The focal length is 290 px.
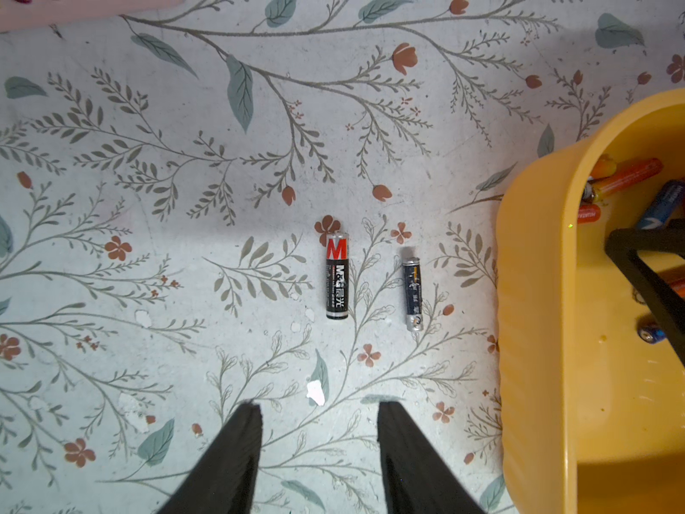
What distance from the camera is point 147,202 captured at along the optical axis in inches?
6.59

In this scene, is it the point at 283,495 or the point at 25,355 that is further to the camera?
the point at 25,355

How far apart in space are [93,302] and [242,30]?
0.178 meters

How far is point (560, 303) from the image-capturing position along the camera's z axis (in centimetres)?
12.1

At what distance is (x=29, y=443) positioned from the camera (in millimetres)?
174

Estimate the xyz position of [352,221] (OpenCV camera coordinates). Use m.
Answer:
(0.005, -0.021, 0.181)

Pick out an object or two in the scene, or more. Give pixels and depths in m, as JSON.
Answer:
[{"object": "mat", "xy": [114, 268], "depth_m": 0.169}]

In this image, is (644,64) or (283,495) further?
(644,64)

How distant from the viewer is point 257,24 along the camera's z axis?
16.4 cm

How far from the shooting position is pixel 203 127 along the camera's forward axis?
6.56 inches

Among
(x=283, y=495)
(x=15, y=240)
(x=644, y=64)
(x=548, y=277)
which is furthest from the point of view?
(x=644, y=64)

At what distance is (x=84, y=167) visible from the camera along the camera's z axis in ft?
0.532

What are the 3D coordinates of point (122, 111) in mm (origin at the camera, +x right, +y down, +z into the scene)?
(-129, -80, 161)

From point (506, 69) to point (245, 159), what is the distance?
16.6cm

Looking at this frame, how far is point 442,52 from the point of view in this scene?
174mm

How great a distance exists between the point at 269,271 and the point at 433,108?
13.7cm

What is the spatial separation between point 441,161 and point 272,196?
107mm

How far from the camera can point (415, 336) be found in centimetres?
19.1
